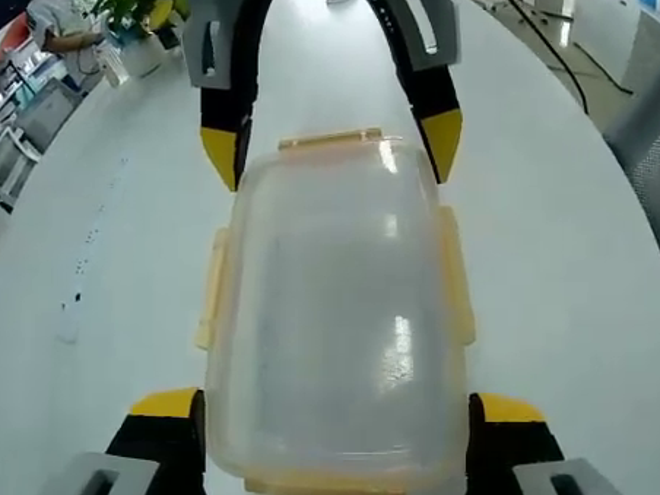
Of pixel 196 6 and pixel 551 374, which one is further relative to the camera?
pixel 551 374

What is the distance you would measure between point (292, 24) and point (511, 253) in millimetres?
584

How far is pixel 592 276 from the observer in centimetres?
16.3

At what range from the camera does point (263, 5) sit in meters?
0.106

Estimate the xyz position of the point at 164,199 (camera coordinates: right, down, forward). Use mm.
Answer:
(-179, -52, 298)

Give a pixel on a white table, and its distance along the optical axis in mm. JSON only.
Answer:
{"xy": [95, 270], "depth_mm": 275}

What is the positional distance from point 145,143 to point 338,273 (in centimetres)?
38.0

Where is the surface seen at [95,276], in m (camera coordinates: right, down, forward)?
(-0.261, 0.031, 0.271)

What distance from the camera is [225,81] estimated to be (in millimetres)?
123

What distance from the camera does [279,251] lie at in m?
0.190

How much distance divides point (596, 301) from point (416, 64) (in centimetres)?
19.4

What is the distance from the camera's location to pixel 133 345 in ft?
0.714

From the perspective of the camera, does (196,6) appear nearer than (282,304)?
Yes

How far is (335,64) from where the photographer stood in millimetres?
360

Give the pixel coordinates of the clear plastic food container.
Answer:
(342, 329)

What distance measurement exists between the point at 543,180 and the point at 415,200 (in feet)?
0.432

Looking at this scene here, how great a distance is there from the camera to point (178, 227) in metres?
0.270

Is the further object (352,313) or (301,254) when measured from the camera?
(301,254)

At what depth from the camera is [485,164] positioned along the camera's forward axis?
0.230m
